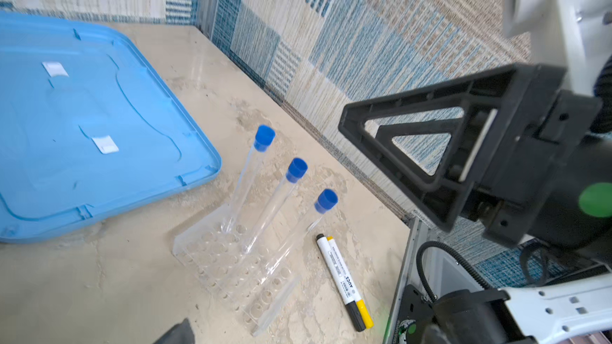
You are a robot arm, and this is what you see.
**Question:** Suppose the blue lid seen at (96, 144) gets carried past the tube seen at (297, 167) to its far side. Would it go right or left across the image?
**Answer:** Right.

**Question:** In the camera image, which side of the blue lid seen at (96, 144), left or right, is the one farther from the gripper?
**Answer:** Left.

